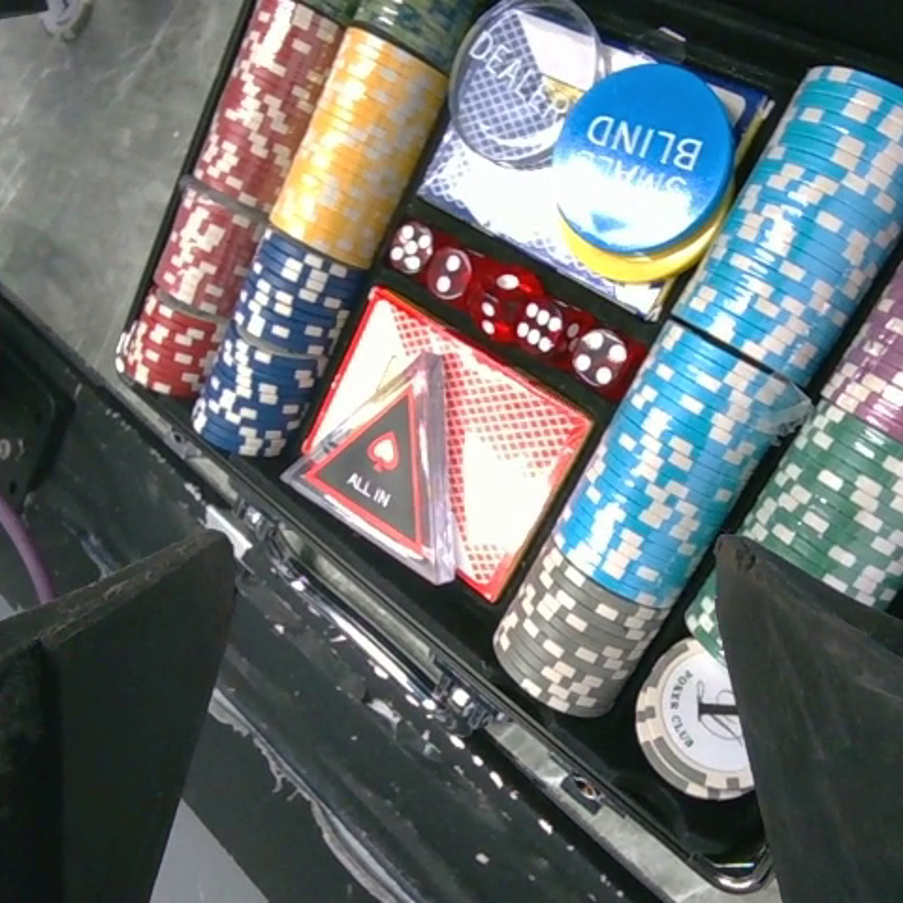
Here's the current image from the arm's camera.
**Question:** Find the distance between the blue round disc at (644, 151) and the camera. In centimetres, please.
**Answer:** Roughly 21.5 cm from the viewpoint.

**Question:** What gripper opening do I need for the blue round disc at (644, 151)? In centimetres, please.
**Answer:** About 4.9 cm, judging by the image.

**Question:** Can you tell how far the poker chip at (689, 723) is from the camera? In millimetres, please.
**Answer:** Approximately 215 mm.

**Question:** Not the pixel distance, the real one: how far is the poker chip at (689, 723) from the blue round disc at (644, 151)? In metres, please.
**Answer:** Best guess: 0.151 m.

